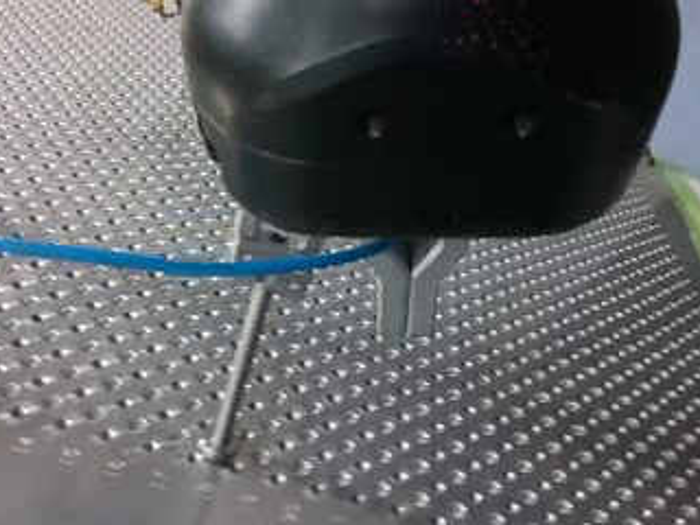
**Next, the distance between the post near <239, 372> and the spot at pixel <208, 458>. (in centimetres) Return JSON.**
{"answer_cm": 5.3}

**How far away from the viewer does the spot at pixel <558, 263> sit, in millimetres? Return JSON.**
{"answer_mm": 564}

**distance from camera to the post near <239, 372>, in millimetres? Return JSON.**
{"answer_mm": 283}

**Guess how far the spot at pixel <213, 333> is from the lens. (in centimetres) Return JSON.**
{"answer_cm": 37.5}

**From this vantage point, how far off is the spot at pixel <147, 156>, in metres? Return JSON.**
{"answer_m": 0.510}

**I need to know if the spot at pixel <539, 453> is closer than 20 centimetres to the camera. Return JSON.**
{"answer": false}

